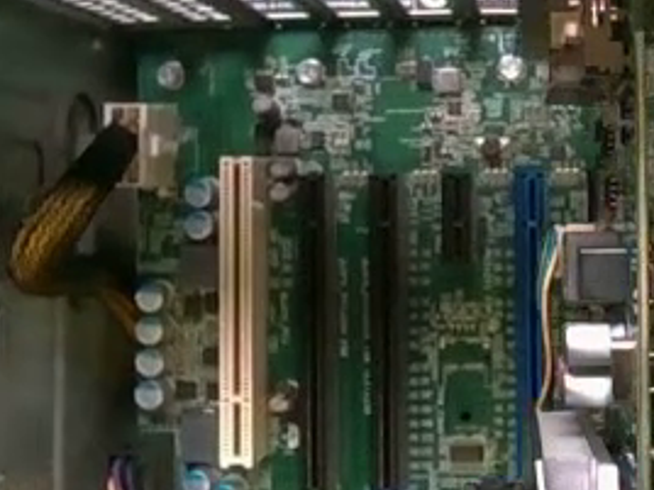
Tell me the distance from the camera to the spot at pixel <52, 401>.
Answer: 10.7in.
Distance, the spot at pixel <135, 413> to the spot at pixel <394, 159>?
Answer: 4.3in.
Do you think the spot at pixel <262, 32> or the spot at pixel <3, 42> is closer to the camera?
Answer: The spot at pixel <3, 42>.
